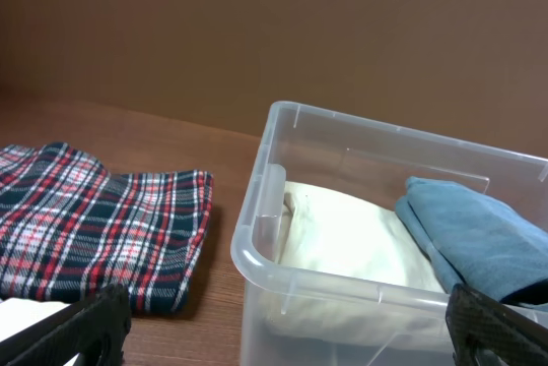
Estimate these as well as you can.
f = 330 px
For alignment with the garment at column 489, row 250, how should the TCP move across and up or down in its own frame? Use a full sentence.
To line the gripper up with the garment at column 489, row 250 in its own frame, it should move 170 mm right and 102 mm down.
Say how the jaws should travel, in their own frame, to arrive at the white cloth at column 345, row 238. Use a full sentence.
The fingertips will meet the white cloth at column 345, row 238 after a gripper-frame move of 52 mm right, 112 mm down and 188 mm forward.
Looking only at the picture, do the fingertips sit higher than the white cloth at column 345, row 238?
No.
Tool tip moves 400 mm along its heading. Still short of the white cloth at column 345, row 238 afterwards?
No.
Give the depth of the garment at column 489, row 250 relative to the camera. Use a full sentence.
In this image, the depth of the garment at column 489, row 250 is roughly 279 mm.
